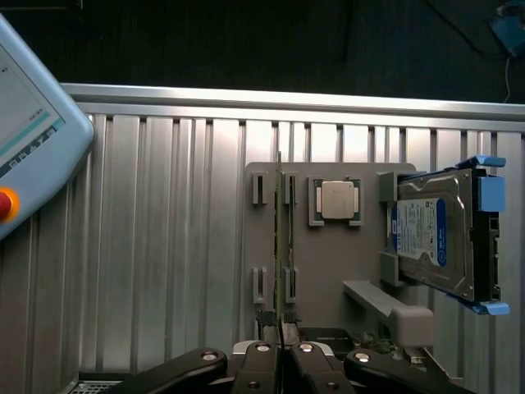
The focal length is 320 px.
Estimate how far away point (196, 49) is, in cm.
124.0
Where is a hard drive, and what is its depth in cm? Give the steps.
Position in the image: (444, 235)
Opposite edges: (442, 172), (444, 291)
Apparent span = √((444 - 442)² + (291 - 172)²) = 119 px
True span ≈ 10.2 cm
Distance = focal length · true span / apparent span = 320 · 10.2 / 119 = 27.4 cm
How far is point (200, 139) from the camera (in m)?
0.390
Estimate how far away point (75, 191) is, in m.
0.381
